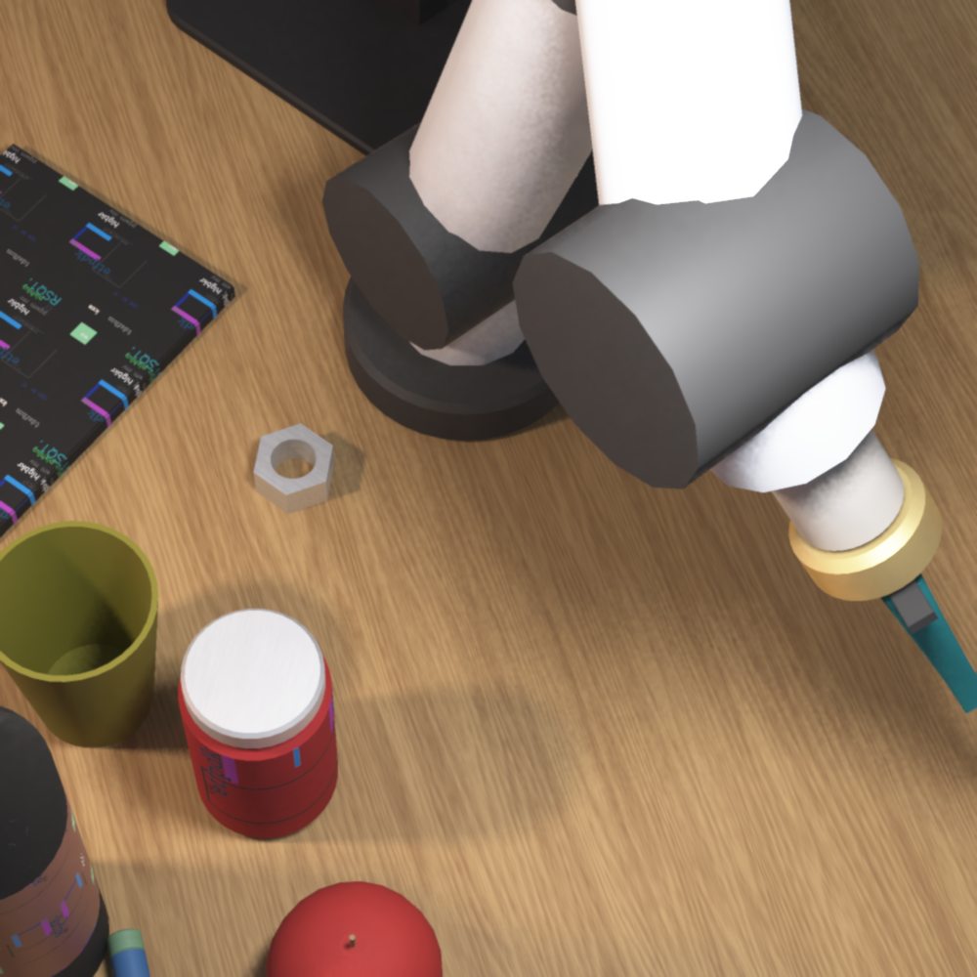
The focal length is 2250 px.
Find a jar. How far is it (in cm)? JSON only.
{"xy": [259, 722], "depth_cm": 99.9}
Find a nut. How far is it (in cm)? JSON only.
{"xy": [294, 448], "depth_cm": 120.0}
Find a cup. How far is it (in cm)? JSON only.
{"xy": [80, 627], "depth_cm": 113.3}
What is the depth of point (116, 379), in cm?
121.9
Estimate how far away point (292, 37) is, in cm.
134.2
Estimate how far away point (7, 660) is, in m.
1.030
